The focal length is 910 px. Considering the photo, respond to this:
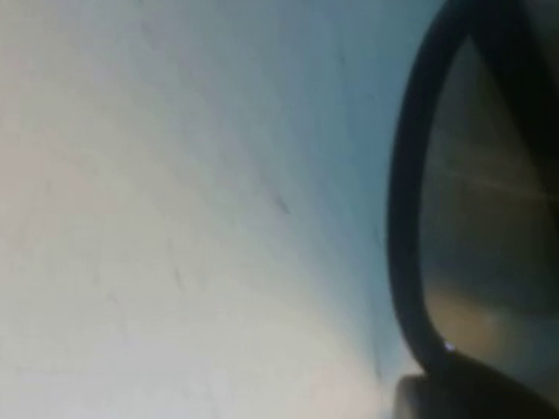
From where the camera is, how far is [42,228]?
14.1 centimetres

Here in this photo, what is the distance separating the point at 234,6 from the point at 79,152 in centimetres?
3.1

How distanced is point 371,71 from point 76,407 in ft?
0.238

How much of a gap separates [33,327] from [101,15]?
0.051 meters

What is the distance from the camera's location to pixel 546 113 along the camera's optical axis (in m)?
0.136

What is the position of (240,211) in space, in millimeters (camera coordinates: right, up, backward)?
(-6, 0, -139)

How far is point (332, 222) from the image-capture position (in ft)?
0.455

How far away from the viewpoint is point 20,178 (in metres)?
0.138

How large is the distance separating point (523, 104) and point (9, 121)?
7.5cm

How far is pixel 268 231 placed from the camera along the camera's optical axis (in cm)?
13.9

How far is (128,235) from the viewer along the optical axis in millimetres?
141

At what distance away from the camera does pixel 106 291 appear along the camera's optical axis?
0.143m

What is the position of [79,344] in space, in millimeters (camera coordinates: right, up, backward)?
(-33, -22, -146)

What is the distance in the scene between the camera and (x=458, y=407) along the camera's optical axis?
103 millimetres

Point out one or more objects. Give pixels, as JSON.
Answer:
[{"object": "glasses", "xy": [555, 201]}]
